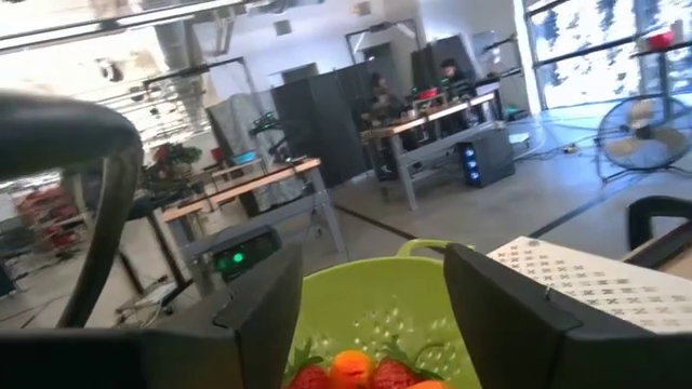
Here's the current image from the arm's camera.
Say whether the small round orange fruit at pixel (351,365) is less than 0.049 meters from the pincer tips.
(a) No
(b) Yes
(a) No
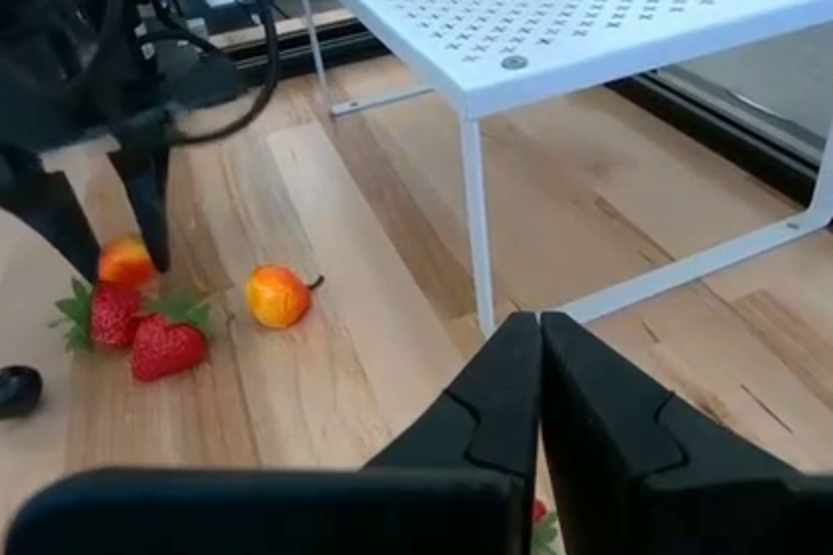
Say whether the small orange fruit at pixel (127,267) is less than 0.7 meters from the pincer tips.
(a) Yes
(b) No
(a) Yes
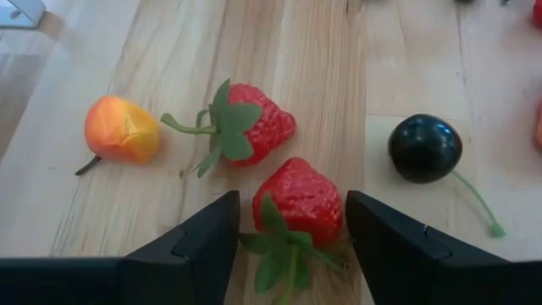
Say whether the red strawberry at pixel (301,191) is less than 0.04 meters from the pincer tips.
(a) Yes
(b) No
(a) Yes
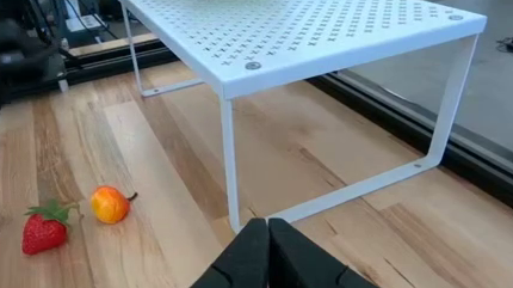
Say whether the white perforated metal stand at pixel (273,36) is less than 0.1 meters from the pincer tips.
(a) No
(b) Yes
(a) No
